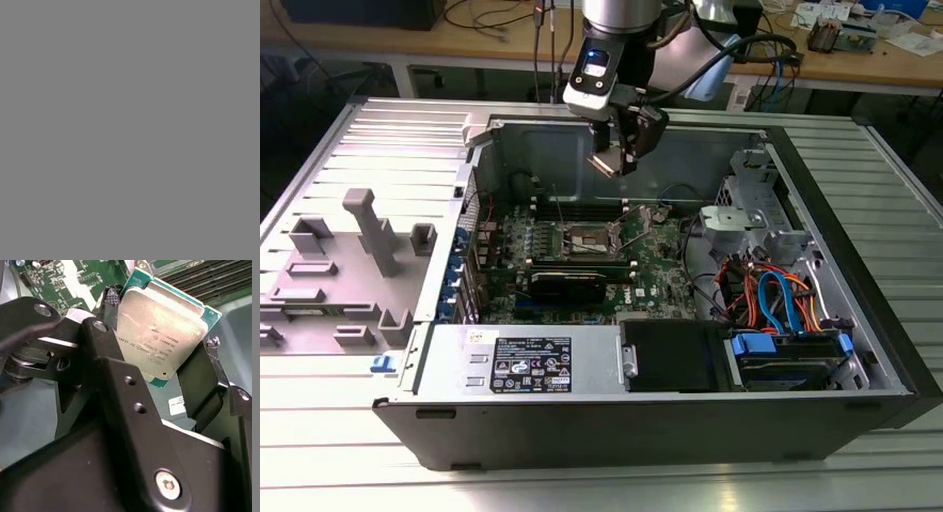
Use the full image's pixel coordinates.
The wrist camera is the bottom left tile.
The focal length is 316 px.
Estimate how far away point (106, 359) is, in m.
0.094
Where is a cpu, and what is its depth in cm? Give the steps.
Pixel: (158, 343)
Endpoints: (119, 295), (191, 353)
Apparent span = √((191 − 119)² + (353 − 295)²) = 92 px
Actual span ≈ 4.5 cm
Distance = focal length × actual span ÷ apparent span = 316 × 4.5 ÷ 92 = 15.5 cm
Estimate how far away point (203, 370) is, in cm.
14.5
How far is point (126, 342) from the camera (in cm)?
15.4
